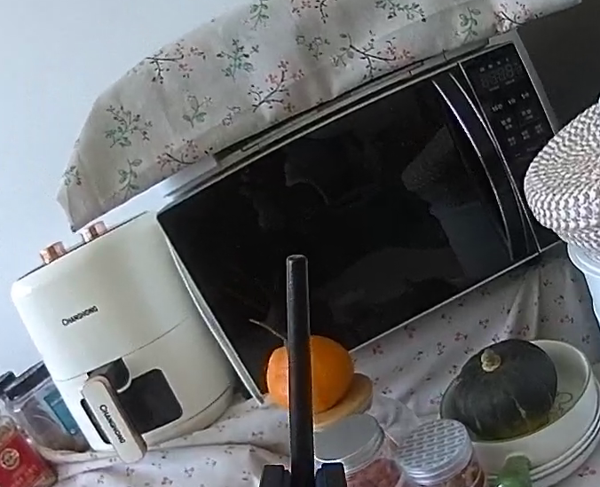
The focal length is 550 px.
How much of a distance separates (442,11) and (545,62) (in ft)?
0.89

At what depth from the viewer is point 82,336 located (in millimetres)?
644

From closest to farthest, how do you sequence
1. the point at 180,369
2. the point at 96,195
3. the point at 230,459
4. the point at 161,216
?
the point at 96,195
the point at 161,216
the point at 230,459
the point at 180,369

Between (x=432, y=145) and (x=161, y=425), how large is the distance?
480 millimetres

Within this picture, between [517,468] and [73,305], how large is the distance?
0.53 m

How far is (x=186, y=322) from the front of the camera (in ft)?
2.31

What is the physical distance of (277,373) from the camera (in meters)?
0.50

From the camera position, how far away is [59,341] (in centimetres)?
65.0

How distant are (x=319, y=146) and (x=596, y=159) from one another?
11.34 inches

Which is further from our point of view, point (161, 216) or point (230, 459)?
point (230, 459)

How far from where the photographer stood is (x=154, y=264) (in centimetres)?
69.2

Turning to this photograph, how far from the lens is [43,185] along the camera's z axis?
880mm

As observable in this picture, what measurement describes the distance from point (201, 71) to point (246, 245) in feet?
0.63

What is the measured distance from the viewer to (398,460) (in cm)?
39.1

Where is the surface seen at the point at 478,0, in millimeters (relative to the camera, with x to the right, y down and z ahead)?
(189, -271, 532)

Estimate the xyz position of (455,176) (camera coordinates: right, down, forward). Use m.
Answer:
(0.172, -0.078, 0.593)

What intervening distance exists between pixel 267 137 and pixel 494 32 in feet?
0.90

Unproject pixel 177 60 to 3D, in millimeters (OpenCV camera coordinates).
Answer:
(-125, -192, 535)

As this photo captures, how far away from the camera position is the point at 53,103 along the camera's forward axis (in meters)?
0.86

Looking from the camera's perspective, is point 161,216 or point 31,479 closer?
point 161,216

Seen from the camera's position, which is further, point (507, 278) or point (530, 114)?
point (507, 278)

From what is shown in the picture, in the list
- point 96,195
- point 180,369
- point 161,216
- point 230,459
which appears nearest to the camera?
point 96,195

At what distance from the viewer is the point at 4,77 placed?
0.84 metres
